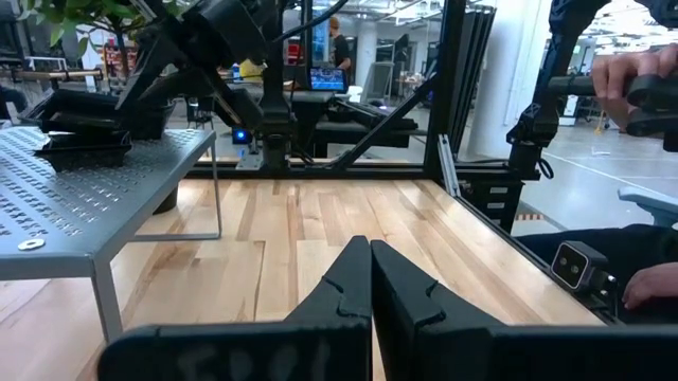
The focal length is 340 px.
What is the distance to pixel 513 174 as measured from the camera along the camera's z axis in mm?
836

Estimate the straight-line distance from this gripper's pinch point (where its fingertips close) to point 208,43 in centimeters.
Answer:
29.9

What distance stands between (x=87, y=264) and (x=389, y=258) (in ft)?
0.48

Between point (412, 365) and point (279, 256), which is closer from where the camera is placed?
point (412, 365)

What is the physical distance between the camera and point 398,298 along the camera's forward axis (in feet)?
0.23

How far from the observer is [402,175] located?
0.77 m

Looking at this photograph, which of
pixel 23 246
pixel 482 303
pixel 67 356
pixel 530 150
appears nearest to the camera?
pixel 23 246

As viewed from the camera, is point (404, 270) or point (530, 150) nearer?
point (404, 270)

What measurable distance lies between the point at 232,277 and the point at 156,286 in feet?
0.27

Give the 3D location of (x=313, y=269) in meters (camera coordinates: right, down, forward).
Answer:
(-0.036, 0.094, 0.426)

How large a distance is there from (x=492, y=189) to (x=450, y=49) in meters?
0.36

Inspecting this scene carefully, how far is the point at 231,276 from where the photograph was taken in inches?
15.89

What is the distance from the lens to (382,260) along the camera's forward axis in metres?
0.09

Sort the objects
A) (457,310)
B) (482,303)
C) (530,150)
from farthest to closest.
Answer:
1. (530,150)
2. (482,303)
3. (457,310)

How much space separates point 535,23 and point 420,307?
3841 mm

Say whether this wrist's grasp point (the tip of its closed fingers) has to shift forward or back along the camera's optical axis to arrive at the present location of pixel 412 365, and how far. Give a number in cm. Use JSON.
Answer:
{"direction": "back", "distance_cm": 4.6}

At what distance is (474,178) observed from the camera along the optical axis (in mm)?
827

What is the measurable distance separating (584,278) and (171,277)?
1.547 feet

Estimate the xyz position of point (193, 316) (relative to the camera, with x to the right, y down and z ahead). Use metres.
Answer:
(-0.149, 0.123, 0.341)

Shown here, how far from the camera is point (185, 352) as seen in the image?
36 mm

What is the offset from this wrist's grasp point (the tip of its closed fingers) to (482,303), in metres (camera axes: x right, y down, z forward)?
(0.145, 0.102, 0.268)

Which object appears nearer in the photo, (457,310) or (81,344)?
(457,310)

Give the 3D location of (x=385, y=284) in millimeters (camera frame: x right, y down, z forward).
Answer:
(10, 21, 80)

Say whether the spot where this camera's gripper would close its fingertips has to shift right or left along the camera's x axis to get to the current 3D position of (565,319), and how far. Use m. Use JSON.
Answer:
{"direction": "right", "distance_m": 0.223}

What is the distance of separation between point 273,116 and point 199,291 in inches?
15.95

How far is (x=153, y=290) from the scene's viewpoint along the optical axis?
1.213 ft

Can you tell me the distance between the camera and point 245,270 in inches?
16.28
